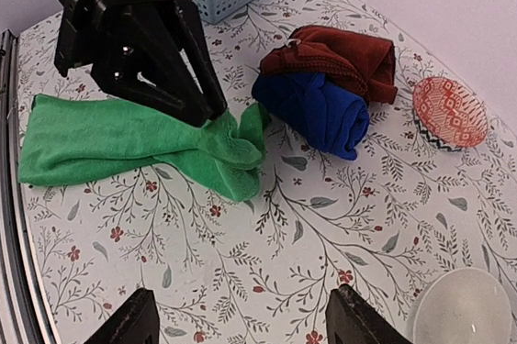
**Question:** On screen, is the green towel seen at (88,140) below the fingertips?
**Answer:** no

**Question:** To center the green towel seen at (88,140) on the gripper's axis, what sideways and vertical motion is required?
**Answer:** left by 0.199 m, then down by 0.074 m

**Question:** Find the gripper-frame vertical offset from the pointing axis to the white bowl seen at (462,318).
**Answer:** down by 0.181 m

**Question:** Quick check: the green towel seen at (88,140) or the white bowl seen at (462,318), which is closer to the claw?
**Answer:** white bowl

